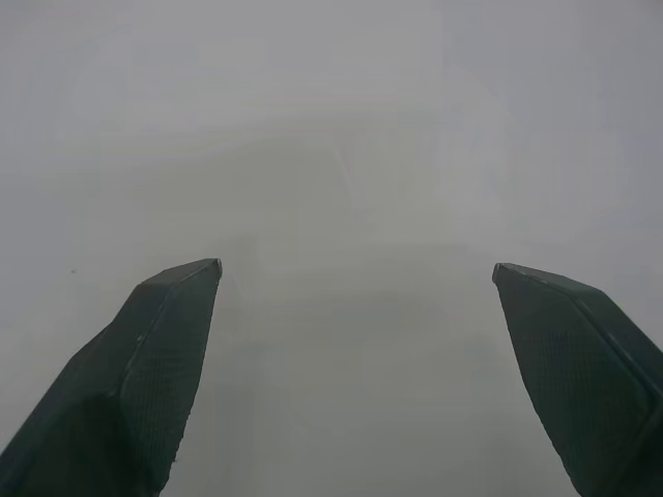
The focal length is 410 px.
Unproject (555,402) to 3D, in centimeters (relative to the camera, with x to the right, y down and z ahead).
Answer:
(4.1, 2.8, 7.4)

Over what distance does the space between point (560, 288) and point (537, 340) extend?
13mm

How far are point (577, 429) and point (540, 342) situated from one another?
0.017 meters

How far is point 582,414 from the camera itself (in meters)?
0.067

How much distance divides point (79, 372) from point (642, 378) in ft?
0.262

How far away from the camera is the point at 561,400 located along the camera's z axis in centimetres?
7.2

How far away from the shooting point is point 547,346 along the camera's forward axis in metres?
0.077

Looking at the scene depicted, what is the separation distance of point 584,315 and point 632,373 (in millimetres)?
12

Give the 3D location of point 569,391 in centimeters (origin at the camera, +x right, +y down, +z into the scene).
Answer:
(4.1, 2.5, 7.0)

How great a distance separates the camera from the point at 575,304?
0.230ft

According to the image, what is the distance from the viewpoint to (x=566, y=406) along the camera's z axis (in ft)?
0.233

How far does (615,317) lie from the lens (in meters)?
0.067

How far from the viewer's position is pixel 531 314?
0.084 meters

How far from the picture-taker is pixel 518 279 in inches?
3.60

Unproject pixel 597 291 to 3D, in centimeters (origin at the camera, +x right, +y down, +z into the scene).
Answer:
(4.8, 0.7, 7.3)

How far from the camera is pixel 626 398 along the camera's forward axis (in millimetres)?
59
